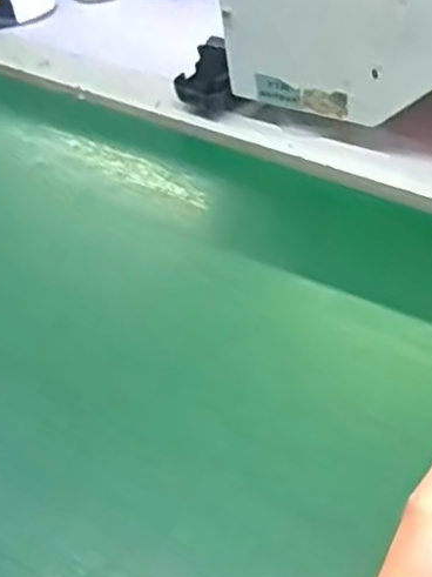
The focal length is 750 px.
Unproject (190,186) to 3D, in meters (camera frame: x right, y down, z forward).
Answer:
(-0.020, -0.083, 0.602)

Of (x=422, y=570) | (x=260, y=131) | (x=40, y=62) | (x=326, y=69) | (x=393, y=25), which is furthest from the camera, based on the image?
(x=40, y=62)

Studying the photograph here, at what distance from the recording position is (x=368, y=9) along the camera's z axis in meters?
0.502

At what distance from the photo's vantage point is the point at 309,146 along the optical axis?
60.8cm

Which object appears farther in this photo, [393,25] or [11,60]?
[11,60]

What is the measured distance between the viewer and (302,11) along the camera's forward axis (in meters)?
0.531

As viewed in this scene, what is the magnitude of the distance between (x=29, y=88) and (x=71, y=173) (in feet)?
0.474

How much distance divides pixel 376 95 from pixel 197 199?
158mm

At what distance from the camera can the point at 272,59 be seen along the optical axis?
0.577 m

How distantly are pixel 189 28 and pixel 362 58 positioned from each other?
11.35 inches

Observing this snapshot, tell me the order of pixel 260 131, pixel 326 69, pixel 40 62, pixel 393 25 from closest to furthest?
1. pixel 393 25
2. pixel 326 69
3. pixel 260 131
4. pixel 40 62

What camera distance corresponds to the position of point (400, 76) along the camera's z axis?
1.723ft

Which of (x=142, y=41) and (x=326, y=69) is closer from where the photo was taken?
(x=326, y=69)

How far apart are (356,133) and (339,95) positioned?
0.044 metres

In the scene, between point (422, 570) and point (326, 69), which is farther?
point (326, 69)

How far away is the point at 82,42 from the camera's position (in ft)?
2.555

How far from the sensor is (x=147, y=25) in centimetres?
78.3

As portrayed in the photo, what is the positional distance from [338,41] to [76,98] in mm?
280

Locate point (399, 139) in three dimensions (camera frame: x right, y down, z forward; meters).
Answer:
(0.148, -0.120, 0.589)

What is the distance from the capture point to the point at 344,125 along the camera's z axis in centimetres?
60.4

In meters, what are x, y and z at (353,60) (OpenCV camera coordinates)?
(0.101, -0.167, 0.537)

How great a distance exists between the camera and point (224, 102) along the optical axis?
0.635 metres

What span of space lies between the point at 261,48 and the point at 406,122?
0.434 feet
